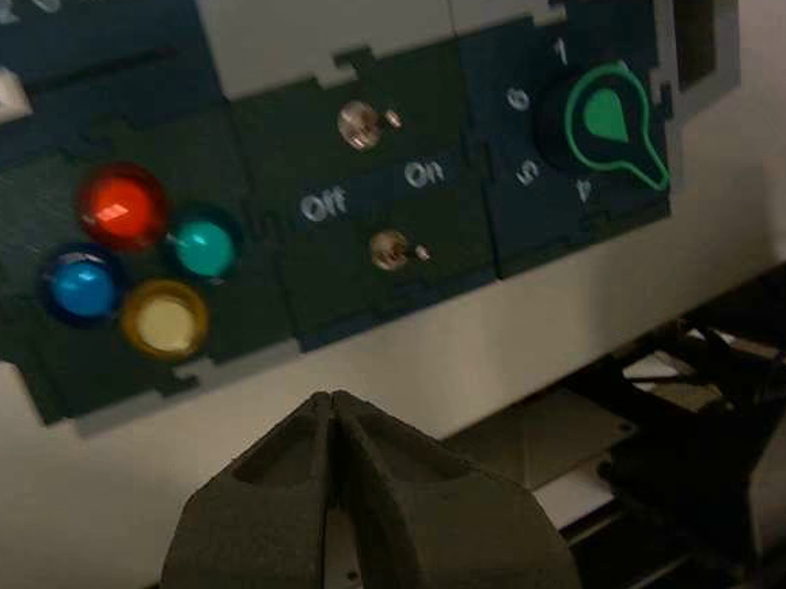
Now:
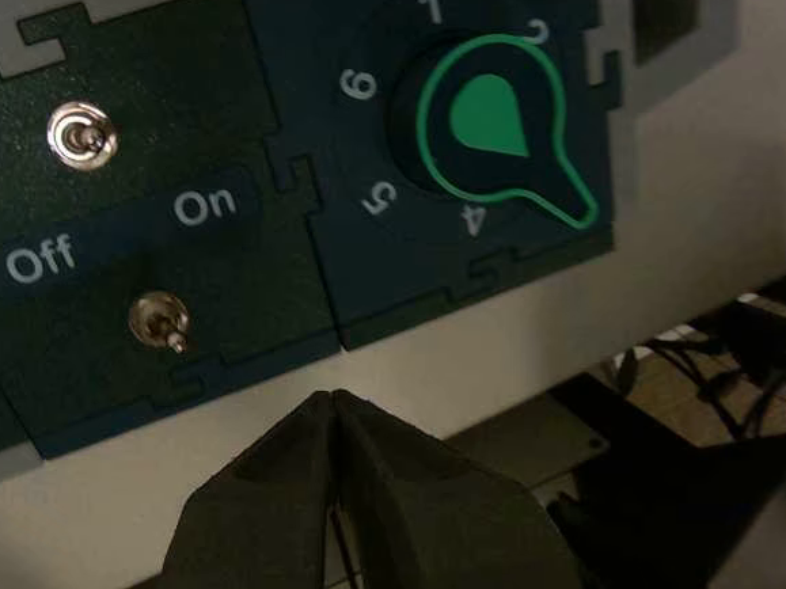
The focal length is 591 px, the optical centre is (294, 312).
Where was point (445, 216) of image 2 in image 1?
[567, 186]
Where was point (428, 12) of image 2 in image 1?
[559, 56]
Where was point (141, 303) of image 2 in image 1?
[379, 237]
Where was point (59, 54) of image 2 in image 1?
[354, 77]
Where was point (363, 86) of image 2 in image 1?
[521, 101]
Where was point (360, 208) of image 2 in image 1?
[515, 178]
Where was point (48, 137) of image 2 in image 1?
[339, 127]
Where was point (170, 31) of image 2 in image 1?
[415, 64]
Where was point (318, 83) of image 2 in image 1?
[495, 98]
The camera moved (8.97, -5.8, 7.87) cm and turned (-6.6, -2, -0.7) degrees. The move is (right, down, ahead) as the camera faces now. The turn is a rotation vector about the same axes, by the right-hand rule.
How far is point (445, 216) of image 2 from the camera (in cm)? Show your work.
Same point in image 1: (567, 186)
Lens distortion: small
Corrected for the turn = (567, 186) rotated by (6.6, 2, 0.7) degrees = (604, 113)
Disparity in x = 604 - 445 = 159 px
Pixels from centre = 604 - 294 = 310 px
Depth = (focal length * move right - pixels from centre * move ahead) / disparity = (591 * 8.97 - 310 * 7.87) / 159 = (5301.27 - 2439.7) / 159 = 2861.57 / 159 = 18.0 cm
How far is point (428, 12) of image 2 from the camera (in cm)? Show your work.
Same point in image 1: (559, 56)
Lens distortion: small
Corrected for the turn = (559, 56) rotated by (6.6, 2, 0.7) degrees = (605, -31)
Disparity in x = 605 - 428 = 177 px
Pixels from centre = 605 - 294 = 311 px
Depth = (focal length * move right - pixels from centre * move ahead) / disparity = (591 * 8.97 - 311 * 7.87) / 177 = (5301.27 - 2447.57) / 177 = 2853.7 / 177 = 16.1 cm
